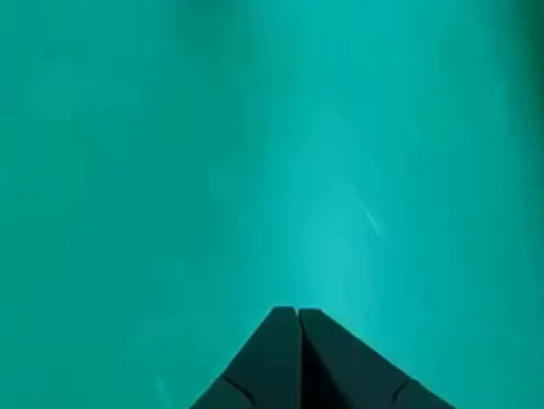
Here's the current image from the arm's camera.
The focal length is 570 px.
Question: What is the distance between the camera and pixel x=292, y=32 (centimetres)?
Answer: 30.1

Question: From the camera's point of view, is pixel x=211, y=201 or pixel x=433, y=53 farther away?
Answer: pixel x=433, y=53

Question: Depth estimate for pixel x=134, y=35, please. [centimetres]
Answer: 29.0

